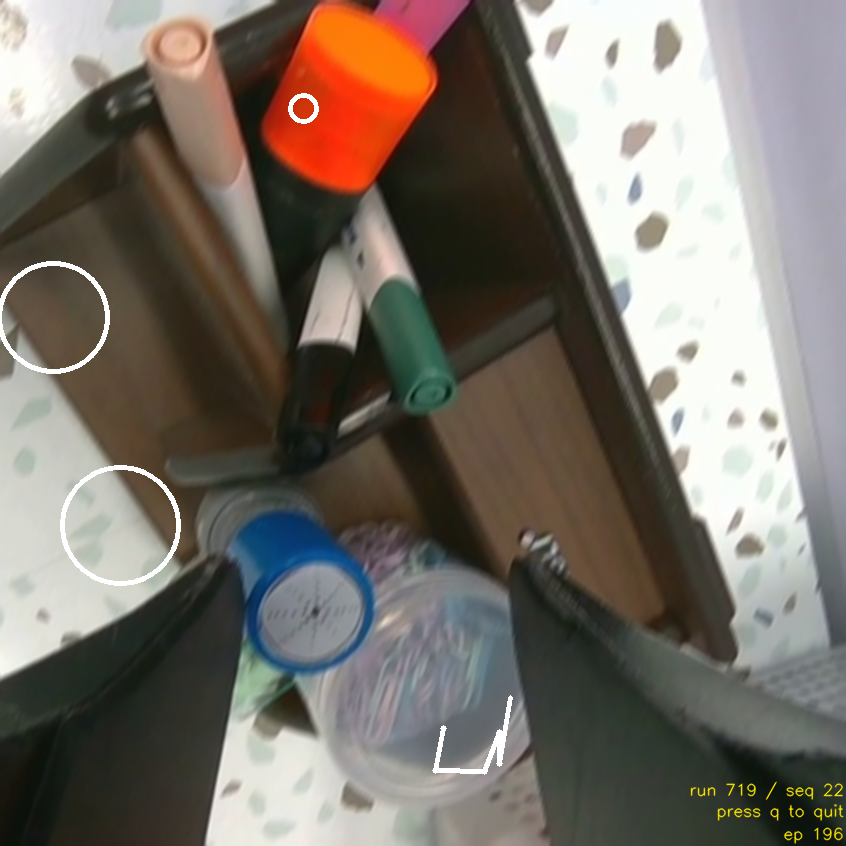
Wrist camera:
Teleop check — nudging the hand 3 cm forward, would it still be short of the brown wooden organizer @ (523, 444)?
Yes
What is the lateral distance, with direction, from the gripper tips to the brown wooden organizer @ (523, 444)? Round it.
Right by 4 cm
